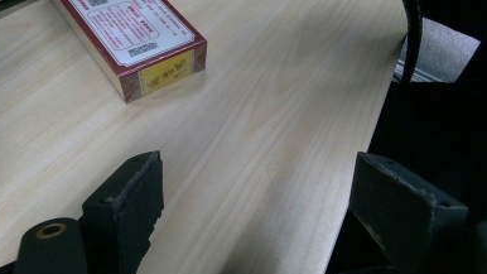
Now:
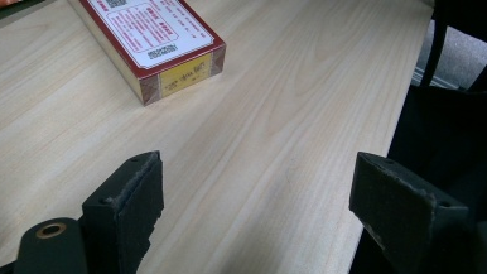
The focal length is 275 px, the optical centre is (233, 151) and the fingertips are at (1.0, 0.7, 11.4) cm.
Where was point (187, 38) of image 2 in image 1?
[168, 35]
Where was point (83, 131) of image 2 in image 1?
[65, 129]
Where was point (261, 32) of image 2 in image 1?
[245, 29]
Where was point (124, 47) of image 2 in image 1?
[104, 45]
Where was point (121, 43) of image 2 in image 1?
[102, 41]
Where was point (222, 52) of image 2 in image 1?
[204, 49]
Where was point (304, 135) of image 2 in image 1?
[286, 130]
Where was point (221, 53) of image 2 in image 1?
[202, 50]
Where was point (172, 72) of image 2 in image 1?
[152, 69]
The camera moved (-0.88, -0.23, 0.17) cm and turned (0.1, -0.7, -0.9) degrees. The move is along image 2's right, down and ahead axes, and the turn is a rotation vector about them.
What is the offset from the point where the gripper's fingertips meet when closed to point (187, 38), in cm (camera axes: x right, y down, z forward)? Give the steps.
Match in image 1: (168, 35)
Lens distortion: small
Corrected for the turn = (168, 35) rotated by (-0.1, 0.7, 0.9) degrees = (173, 35)
Disparity in x = 173 - 187 = -14 px
Pixels from centre = 173 - 233 = -60 px
Depth = (focal length * move right - pixels from centre * move ahead) / disparity = (275 * (-0.88) - (-60) * 0.17) / (-14) = (-242 - (-10.2)) / (-14) = -231.8 / (-14) = 16.6 cm
Right of the camera = (x - centre x) * depth / focal length = (187 - 233) * 16.6 / 275 = -2.8 cm
Down from the camera = (y - centre y) * depth / focal length = (38 - 151) * 16.6 / 275 = -6.8 cm
Offset = (right, down, depth) - fingertips = (-2.8, -6.8, 16.6) - (1.0, 0.7, 11.4) = (-3.8, -7.5, 5.2) cm
Is that point where the fingertips would close? no
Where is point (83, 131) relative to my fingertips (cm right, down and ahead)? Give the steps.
Match in image 1: (65, 129)
Lens distortion: small, but the parallax is too slight for a reliable depth
Depth by eye ~ 15.1 cm
Right of the camera = (x - centre x) * depth / focal length = (83 - 233) * 15.1 / 275 = -8.2 cm
Down from the camera = (y - centre y) * depth / focal length = (131 - 151) * 15.1 / 275 = -1.1 cm
Offset = (right, down, depth) - fingertips = (-8.2, -1.1, 15.1) - (1.0, 0.7, 11.4) = (-9.2, -1.8, 3.7) cm
Is that point where the fingertips would close? no
